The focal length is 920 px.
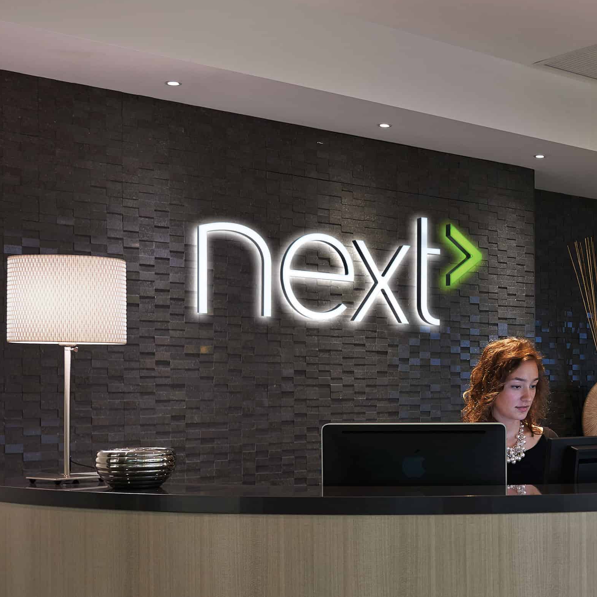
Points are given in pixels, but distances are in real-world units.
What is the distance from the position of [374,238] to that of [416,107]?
0.79 metres

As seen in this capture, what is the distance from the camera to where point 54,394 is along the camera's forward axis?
12.7 ft

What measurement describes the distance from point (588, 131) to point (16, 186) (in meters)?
3.37

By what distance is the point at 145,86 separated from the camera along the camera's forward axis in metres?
4.12

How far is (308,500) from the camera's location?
89.2 inches

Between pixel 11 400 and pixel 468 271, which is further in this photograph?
pixel 468 271

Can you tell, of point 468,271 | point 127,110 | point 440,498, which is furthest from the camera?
point 468,271

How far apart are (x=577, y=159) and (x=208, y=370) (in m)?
2.81

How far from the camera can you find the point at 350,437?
2.45 m

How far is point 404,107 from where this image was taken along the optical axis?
180 inches

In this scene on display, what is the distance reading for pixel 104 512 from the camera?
2.41 meters

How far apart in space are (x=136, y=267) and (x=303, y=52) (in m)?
1.25

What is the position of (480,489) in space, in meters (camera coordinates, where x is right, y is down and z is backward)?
(0.47, 0.49, -2.37)

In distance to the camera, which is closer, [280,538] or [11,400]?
[280,538]

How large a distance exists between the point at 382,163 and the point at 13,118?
2106 millimetres

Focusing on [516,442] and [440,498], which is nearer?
[440,498]

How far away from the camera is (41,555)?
252cm

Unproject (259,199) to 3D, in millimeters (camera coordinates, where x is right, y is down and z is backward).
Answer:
(-196, -495, -4624)

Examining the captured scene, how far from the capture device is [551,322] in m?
6.52

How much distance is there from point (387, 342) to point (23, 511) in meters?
2.87

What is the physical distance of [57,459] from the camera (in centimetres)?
385

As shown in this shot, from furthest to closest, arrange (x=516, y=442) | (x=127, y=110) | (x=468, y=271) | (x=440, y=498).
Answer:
(x=468, y=271)
(x=127, y=110)
(x=516, y=442)
(x=440, y=498)

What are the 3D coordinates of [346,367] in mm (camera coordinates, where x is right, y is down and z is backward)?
(255, 372, -4918)
